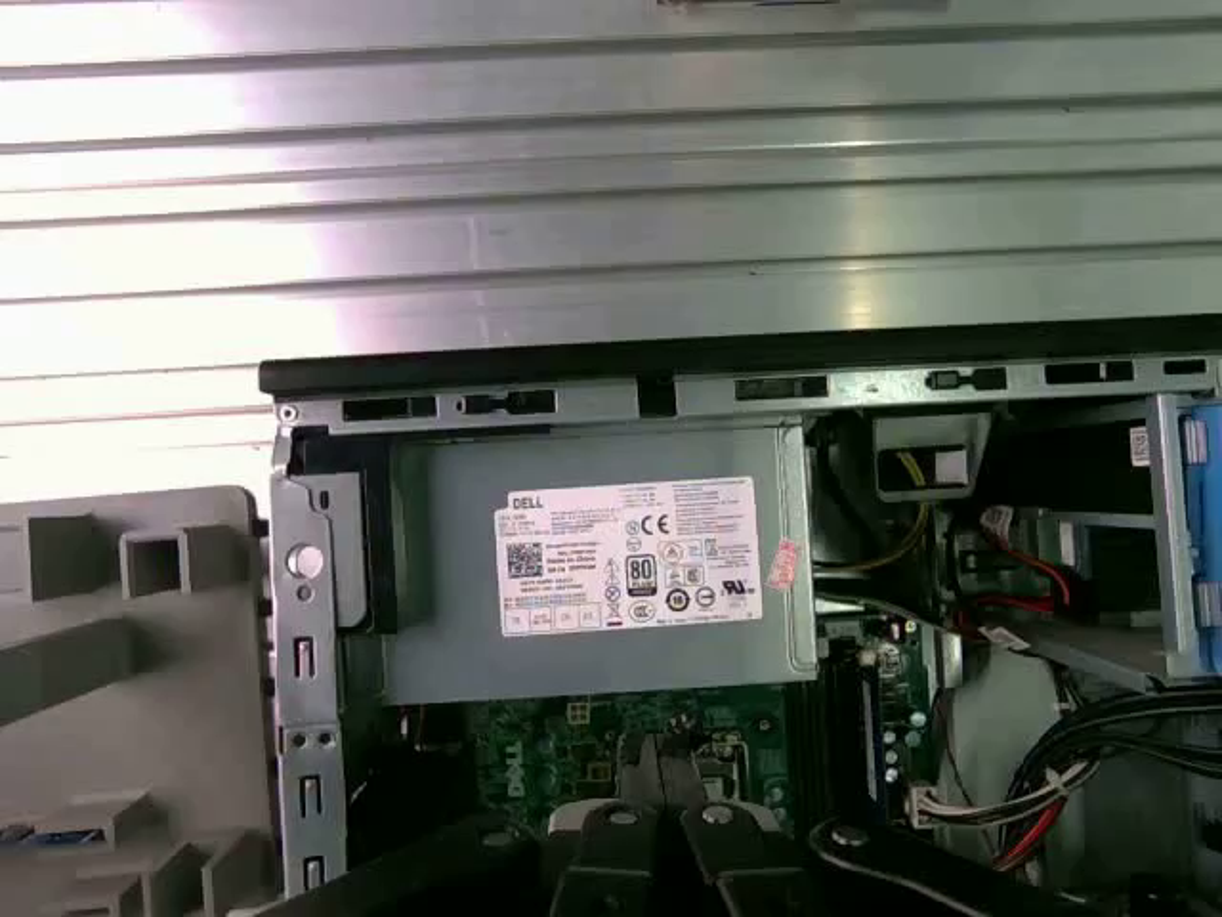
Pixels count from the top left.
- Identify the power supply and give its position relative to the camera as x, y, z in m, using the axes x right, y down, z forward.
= (-0.005, 0.031, 0.224)
